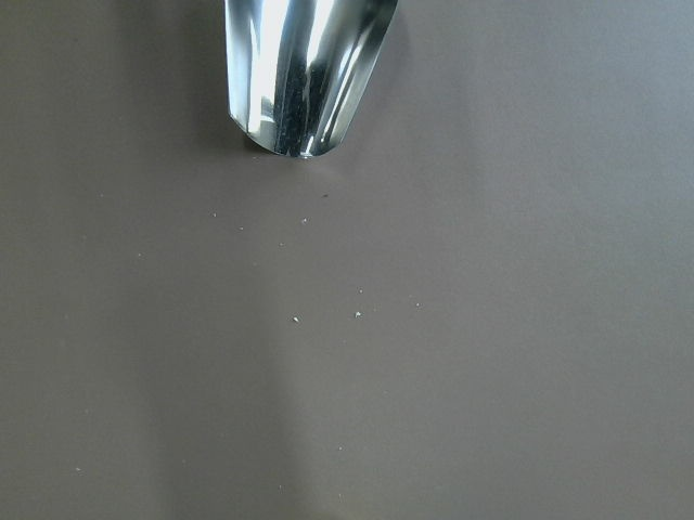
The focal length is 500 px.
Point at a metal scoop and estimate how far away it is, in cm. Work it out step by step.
Location: (301, 56)
Edge pixels: (229, 78), (368, 78)
Size in pixels = 368 - 229 = 139 px
Physical size ≈ 8.1 cm
Distance from the camera = focal length × physical size / size in pixels = 500 × 8.1 / 139 = 29.1 cm
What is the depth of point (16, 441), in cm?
32.5
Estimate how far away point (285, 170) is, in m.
0.316
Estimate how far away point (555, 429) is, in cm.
32.3
